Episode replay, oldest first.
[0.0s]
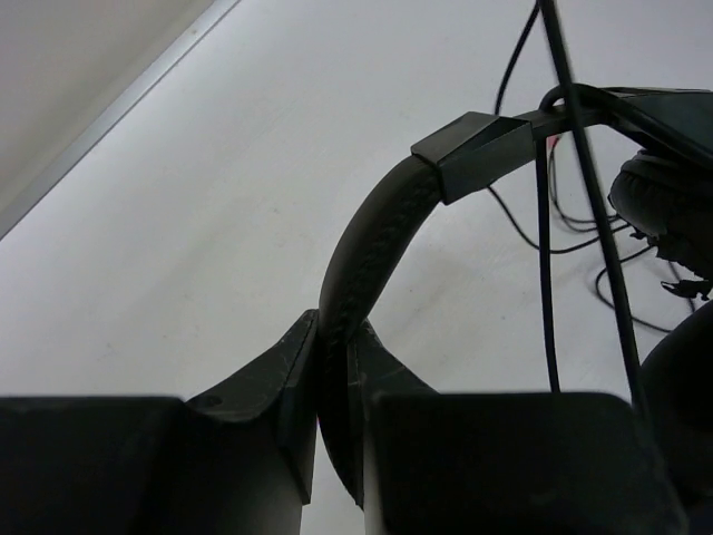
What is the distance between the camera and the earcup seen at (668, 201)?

I'd say 11.4 cm.

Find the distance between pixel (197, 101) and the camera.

About 48.7 cm.

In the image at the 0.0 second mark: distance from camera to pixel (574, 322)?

It's 43.0 cm away.

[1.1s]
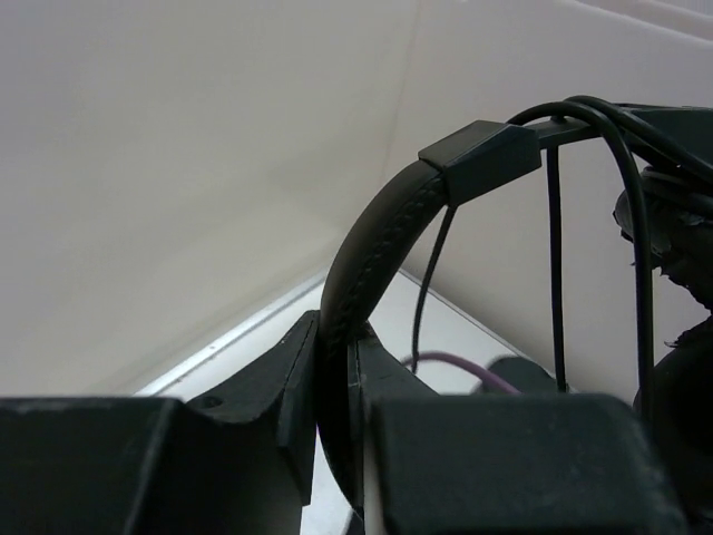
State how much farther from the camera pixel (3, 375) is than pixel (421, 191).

Close to 39.7 cm.

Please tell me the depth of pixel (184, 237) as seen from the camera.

59.0 cm from the camera.

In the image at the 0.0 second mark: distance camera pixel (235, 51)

I'd estimate 49.7 cm.

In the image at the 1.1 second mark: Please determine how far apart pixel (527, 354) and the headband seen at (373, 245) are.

I get 86.9 cm.

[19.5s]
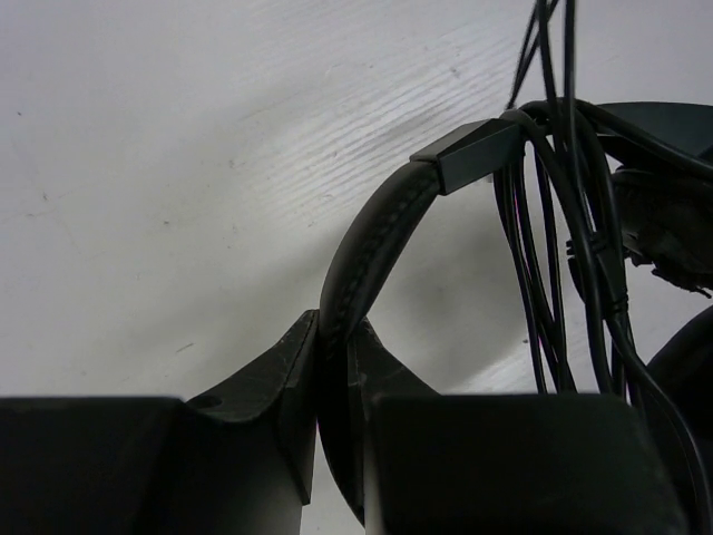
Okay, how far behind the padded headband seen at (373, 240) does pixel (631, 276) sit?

13.9 cm farther.

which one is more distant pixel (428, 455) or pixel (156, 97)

Pixel (156, 97) is further.

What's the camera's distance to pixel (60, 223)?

About 21.5 cm.

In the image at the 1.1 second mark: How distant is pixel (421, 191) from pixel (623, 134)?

The distance is about 5.6 cm.

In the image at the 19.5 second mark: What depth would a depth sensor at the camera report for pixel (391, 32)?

It's roughly 22.6 cm from the lens.

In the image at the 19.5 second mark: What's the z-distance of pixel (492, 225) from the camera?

Estimated at 24.4 cm.

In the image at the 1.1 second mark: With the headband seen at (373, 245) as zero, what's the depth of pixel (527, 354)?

By about 78.1 cm.

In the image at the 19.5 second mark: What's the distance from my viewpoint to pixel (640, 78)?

The camera is 24.6 cm from pixel (640, 78).

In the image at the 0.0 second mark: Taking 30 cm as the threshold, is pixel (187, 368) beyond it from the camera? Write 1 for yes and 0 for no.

1

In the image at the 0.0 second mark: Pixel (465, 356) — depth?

It's about 42.8 cm away.

